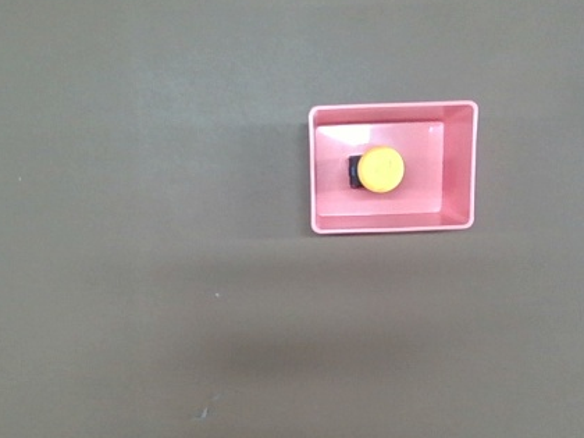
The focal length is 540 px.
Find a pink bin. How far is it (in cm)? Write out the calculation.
Pixel: (462, 168)
Edge pixels: (310, 170), (474, 165)
Span in the image = √((474 - 310)² + (170 - 165)²) = 164 px
Real span ≈ 15.5 cm
Distance = focal length × real span / span in the image = 540 × 15.5 / 164 = 51.0 cm
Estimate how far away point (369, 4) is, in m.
0.51
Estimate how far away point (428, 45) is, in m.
0.51
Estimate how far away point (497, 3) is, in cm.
50.6
